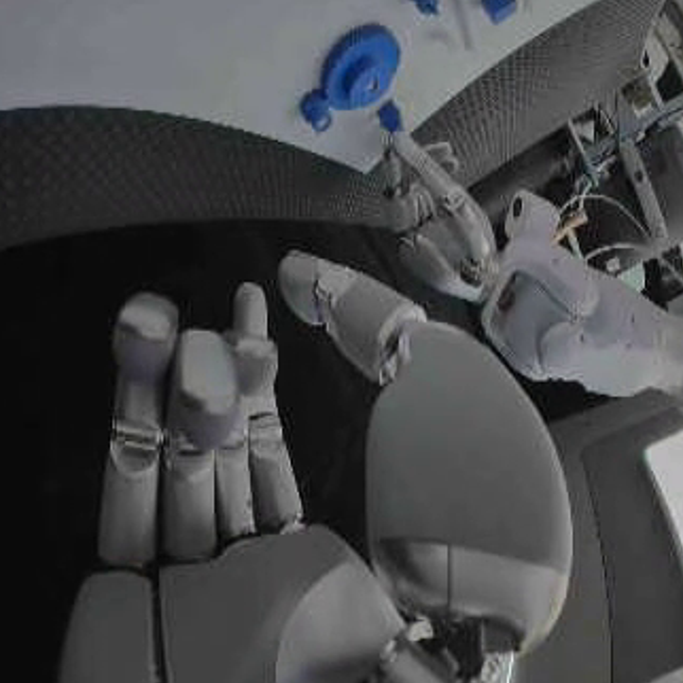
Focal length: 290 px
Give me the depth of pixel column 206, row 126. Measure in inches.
Roughly 6.3 in
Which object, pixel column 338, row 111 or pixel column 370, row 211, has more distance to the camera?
Pixel column 370, row 211
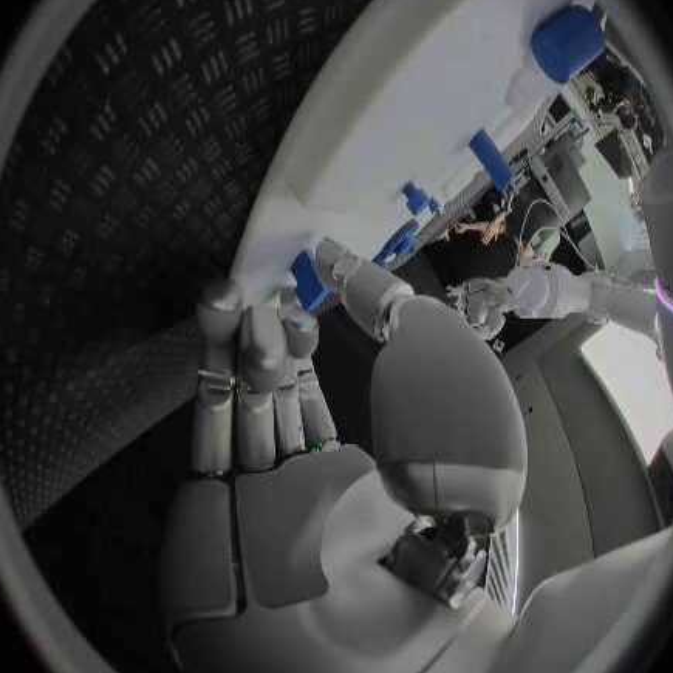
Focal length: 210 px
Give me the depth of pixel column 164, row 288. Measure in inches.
Roughly 2.5 in
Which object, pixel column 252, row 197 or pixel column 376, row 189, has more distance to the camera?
Pixel column 376, row 189
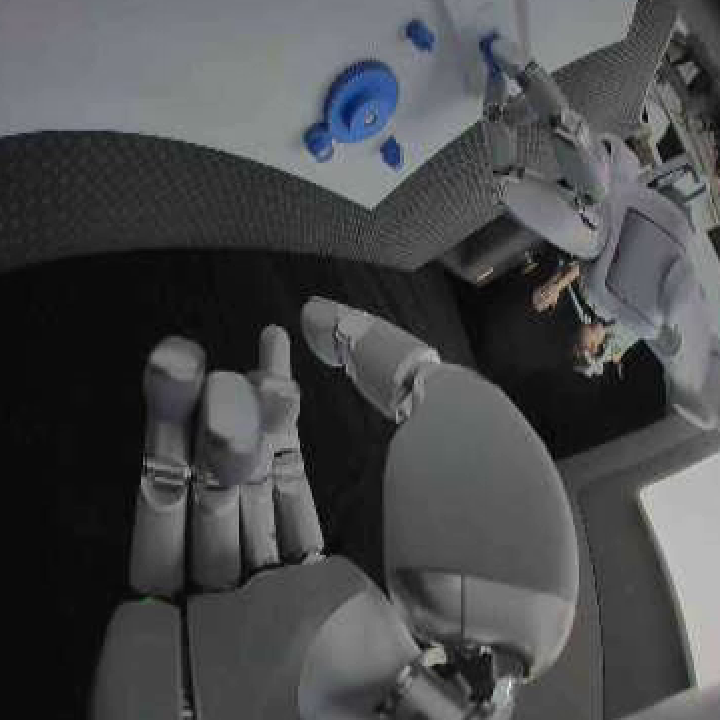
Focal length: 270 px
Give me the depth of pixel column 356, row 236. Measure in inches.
Roughly 16.5 in
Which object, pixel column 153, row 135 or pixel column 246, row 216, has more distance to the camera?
Pixel column 246, row 216
